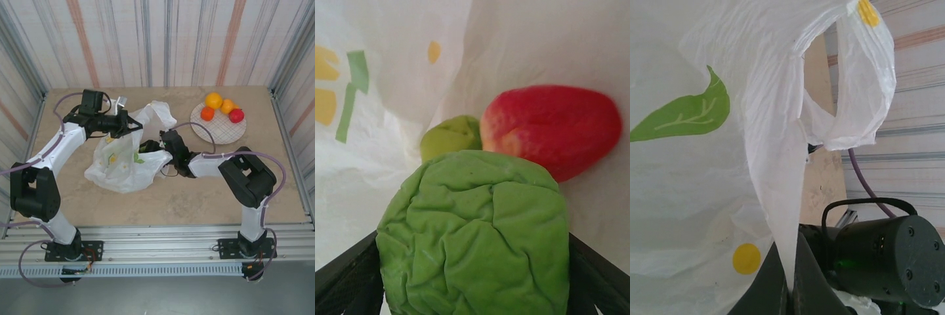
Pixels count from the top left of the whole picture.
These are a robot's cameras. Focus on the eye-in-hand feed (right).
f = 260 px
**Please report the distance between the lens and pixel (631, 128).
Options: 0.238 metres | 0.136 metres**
0.238 metres

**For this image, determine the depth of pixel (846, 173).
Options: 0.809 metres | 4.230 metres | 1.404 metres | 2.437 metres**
0.809 metres

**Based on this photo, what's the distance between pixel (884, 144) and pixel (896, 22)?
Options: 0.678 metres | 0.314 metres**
0.314 metres

